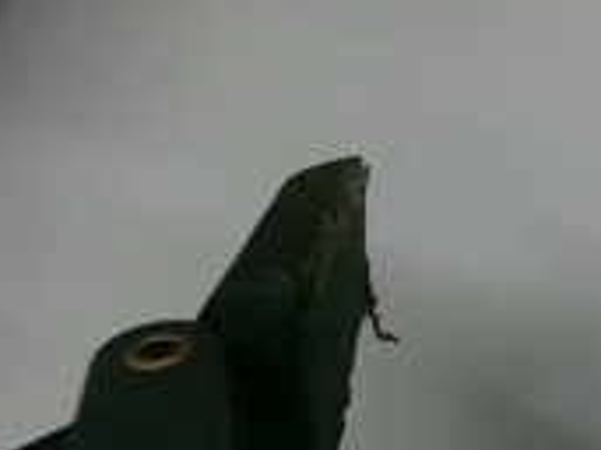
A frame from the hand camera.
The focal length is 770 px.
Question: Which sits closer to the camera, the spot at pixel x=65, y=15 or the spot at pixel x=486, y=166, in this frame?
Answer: The spot at pixel x=486, y=166

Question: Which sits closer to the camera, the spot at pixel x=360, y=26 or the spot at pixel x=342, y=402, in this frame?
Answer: The spot at pixel x=342, y=402

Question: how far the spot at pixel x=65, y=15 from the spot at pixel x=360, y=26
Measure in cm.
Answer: About 7.0 centimetres

